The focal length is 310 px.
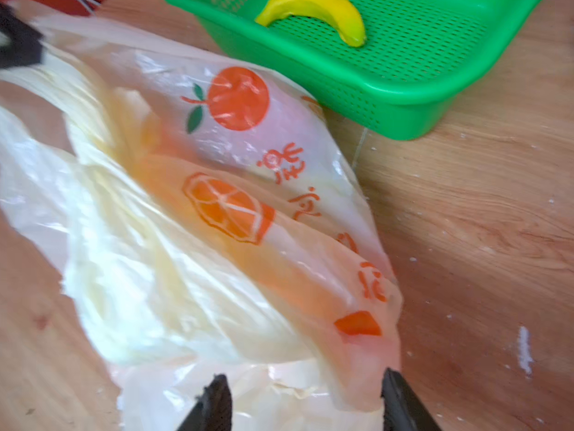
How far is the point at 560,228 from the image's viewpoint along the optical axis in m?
0.229

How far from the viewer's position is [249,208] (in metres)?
0.161

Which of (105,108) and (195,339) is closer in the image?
(195,339)

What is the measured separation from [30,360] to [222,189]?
0.925 feet

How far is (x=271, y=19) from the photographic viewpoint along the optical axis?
407 mm

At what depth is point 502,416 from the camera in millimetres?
194

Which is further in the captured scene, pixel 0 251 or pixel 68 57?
pixel 0 251

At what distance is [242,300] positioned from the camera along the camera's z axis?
12.1cm

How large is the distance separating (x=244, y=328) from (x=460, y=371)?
0.176 metres

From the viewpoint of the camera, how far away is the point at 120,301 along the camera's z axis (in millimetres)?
131

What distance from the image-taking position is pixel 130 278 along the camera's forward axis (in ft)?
0.423

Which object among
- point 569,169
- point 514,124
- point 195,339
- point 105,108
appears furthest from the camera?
point 514,124

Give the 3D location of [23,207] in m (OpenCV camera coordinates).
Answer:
(-0.158, -0.004, 0.199)

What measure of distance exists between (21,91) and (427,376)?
0.295 metres

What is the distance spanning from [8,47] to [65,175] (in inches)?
2.89

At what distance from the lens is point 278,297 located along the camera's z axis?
0.414 feet

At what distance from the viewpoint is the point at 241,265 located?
135 millimetres

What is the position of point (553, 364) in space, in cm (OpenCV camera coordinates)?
(17.9, 9.3, 19.7)

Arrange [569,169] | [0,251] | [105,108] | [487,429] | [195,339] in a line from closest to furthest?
[195,339]
[105,108]
[487,429]
[569,169]
[0,251]

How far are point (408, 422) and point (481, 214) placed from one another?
0.750 ft

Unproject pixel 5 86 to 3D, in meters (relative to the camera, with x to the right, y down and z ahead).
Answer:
(-0.147, -0.063, 0.173)

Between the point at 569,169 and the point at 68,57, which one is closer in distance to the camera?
the point at 68,57

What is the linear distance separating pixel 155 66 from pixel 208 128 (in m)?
0.048
